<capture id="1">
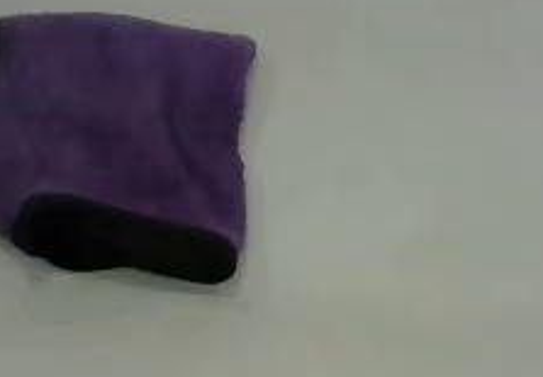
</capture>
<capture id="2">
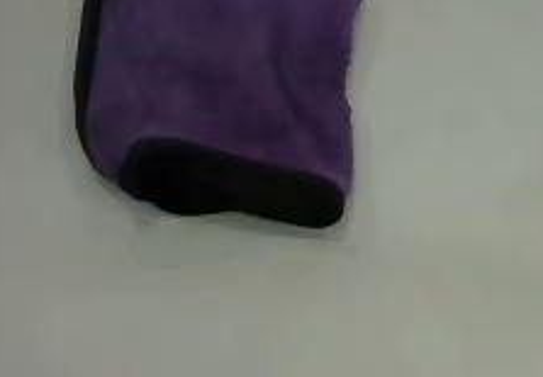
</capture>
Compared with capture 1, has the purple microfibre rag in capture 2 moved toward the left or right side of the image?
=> Right
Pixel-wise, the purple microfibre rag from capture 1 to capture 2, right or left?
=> Right
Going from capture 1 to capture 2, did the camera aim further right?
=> No
